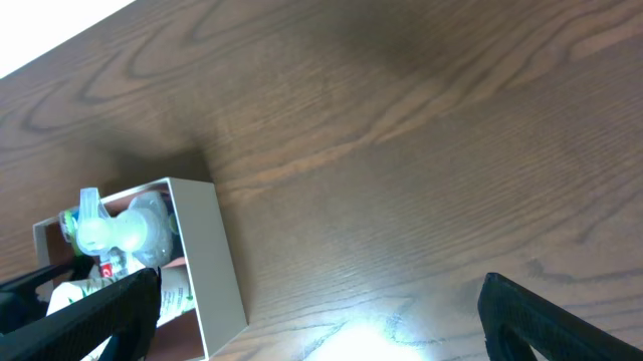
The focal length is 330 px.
Which is nearest the camera out of the surface at (592, 136) and the surface at (36, 26)?
(A) the surface at (36, 26)
(B) the surface at (592, 136)

B

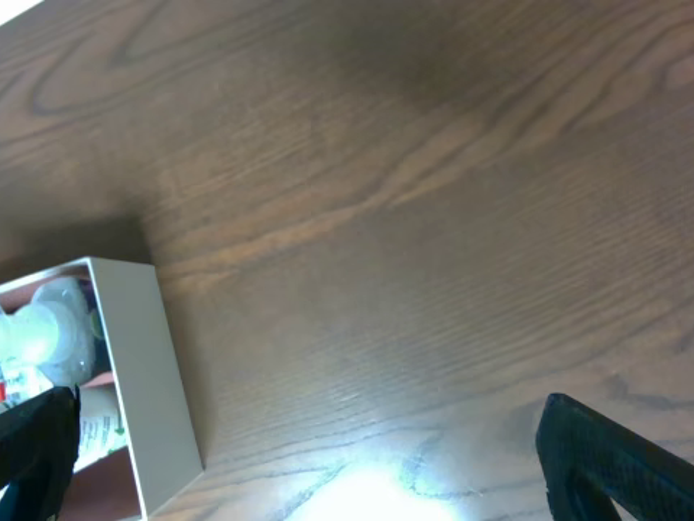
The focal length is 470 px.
Which is nearest the camera out of the surface at (7, 106) and the surface at (156, 323)?
(A) the surface at (156, 323)
(B) the surface at (7, 106)

A

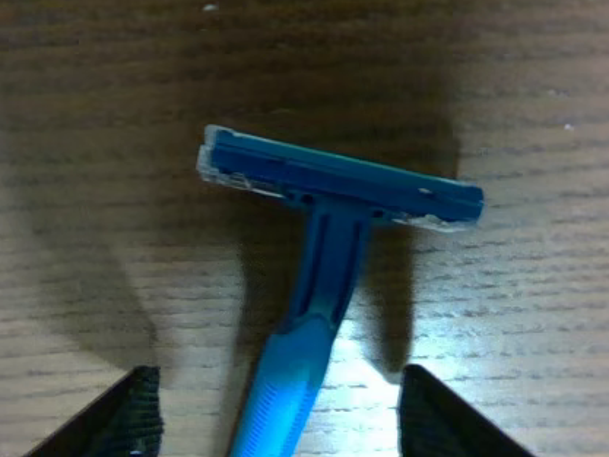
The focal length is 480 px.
Which is nearest the camera out of the surface at (107, 21) and the surface at (508, 292)?
(A) the surface at (508, 292)
(B) the surface at (107, 21)

B

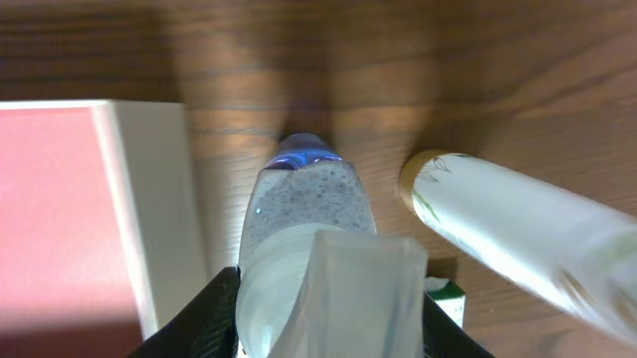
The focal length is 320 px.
Which is nearest the camera out of the surface at (501, 179) and the surface at (627, 228)?
(A) the surface at (627, 228)
(B) the surface at (501, 179)

A

